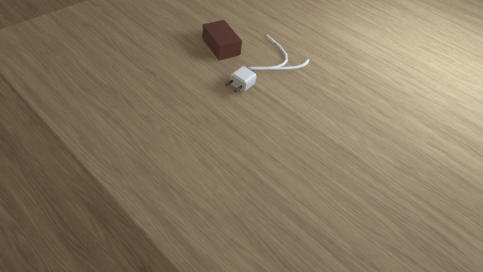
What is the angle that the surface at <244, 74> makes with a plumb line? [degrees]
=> Roughly 89°
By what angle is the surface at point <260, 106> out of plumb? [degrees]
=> Roughly 90°
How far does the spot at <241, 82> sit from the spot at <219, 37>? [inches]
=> Roughly 4.3 inches
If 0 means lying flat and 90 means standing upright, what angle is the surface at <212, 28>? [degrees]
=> Roughly 1°
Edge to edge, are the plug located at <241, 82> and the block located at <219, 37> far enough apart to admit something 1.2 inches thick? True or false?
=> True
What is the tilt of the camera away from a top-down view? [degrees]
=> Roughly 38°
